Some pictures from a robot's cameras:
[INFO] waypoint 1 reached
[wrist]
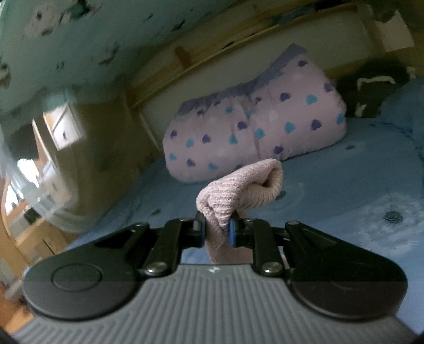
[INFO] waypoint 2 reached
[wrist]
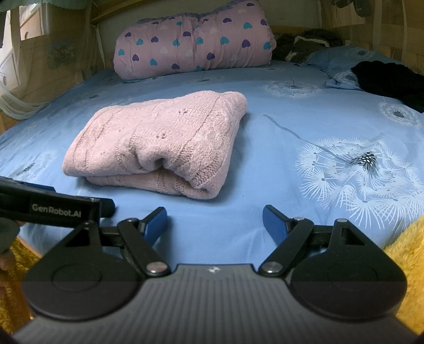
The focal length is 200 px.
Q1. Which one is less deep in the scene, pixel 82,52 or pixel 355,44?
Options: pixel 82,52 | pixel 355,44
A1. pixel 355,44

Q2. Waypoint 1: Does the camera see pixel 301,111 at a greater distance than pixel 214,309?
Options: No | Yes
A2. Yes

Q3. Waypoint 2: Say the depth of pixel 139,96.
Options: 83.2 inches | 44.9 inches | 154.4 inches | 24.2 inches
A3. 24.2 inches

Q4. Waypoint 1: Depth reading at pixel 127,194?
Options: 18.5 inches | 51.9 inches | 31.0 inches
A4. 51.9 inches

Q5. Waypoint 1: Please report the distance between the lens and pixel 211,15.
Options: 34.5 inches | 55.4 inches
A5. 34.5 inches

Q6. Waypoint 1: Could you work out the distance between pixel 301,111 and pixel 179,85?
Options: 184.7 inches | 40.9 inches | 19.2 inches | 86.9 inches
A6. 40.9 inches

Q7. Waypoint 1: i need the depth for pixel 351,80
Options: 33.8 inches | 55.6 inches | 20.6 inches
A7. 33.8 inches

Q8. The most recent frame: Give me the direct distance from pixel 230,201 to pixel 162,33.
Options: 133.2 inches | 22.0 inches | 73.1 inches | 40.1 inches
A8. 40.1 inches

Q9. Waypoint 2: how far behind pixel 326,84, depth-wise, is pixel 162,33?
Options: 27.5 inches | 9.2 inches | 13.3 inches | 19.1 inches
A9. 13.3 inches

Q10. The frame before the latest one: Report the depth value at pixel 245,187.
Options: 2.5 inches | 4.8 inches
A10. 4.8 inches

